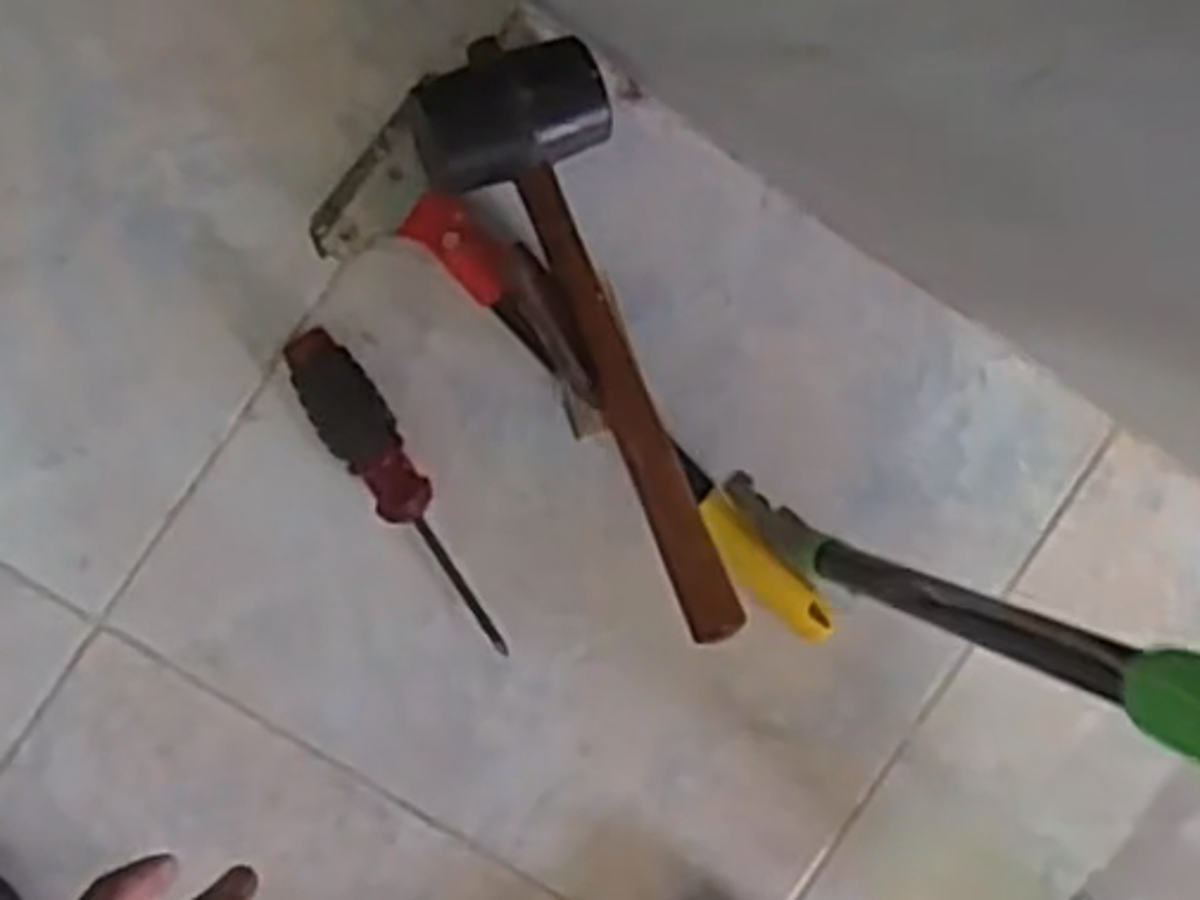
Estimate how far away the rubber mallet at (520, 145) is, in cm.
68.9
